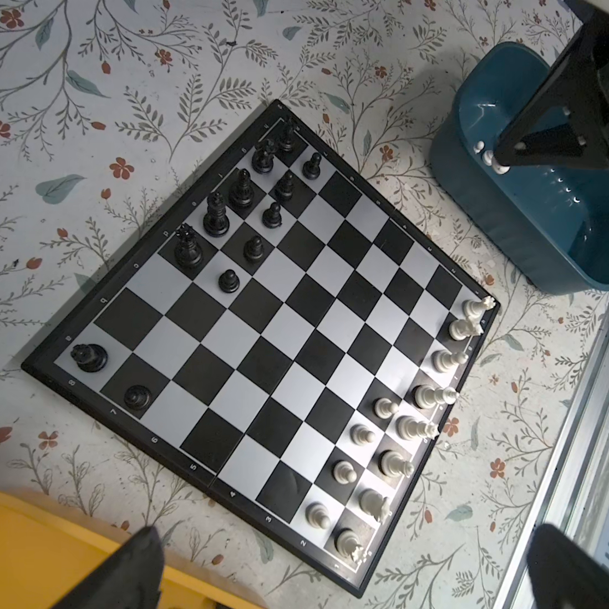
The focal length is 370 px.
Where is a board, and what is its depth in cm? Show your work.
Pixel: (265, 366)
Opposite edges: (190, 482), (387, 200)
Apparent size = √((387 − 190)² + (482 − 200)²) = 344 px
True size ≈ 27.7 cm
Distance from the camera = focal length × true size / apparent size = 370 × 27.7 / 344 = 29.8 cm
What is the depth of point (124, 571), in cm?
7.9
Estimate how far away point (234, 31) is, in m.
0.352
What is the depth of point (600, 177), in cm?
43.5
